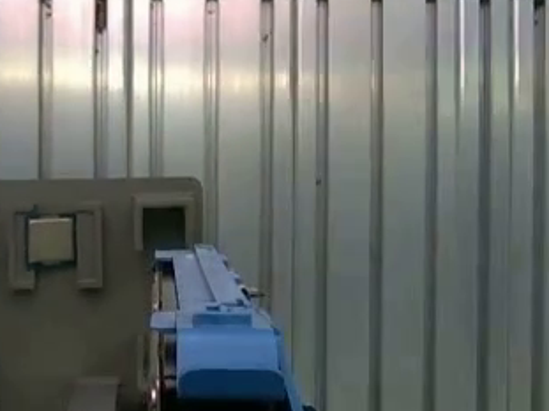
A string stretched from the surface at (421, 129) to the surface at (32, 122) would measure 28.1 cm.
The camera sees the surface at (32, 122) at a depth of 48.1 cm.
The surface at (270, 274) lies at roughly 51.7 cm from the camera.
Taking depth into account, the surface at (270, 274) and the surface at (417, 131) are 14.9 cm apart.
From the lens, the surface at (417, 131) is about 52.7 cm away.
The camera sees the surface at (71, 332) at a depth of 48.5 cm.
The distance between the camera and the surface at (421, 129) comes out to 52.8 cm.
